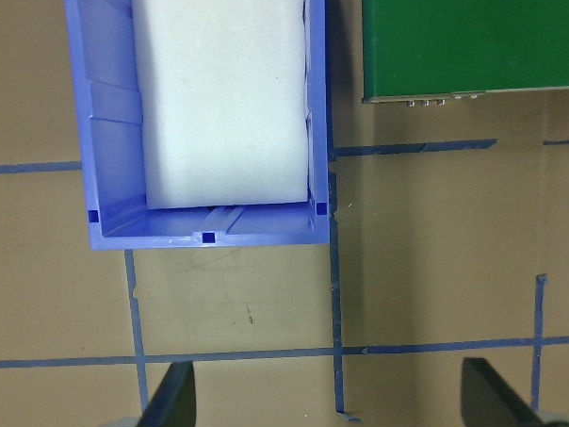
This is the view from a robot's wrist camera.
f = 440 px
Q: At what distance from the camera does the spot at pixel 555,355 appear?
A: 51.6 centimetres
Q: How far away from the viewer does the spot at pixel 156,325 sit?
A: 52.9 centimetres
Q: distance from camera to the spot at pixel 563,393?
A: 52.4 centimetres
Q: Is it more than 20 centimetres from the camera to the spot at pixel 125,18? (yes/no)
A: Yes
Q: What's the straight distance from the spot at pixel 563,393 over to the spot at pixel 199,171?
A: 50.9 centimetres
